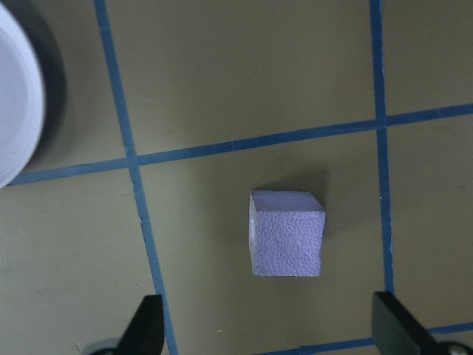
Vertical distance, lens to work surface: 327 mm
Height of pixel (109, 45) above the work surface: 0 mm
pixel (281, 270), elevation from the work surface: 64 mm
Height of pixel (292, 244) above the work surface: 64 mm
